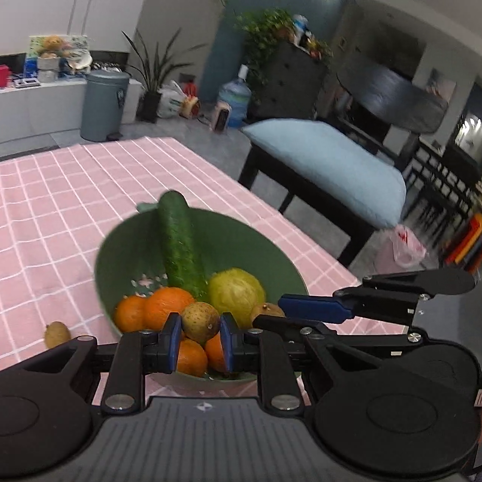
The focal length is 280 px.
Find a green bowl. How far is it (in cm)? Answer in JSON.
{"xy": [129, 253], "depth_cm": 27.8}
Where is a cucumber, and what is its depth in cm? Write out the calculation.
Position in the image: (182, 258)
Edge pixels: (162, 251), (195, 243)
Span in the image = √((195 − 162)² + (251 − 243)²) = 34 px
Physical span ≈ 3.2 cm
Distance = focal length × physical span ÷ span in the image = 280 × 3.2 ÷ 34 = 26.4 cm
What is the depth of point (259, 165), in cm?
75.2
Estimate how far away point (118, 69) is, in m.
1.60
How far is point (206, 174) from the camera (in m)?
0.57
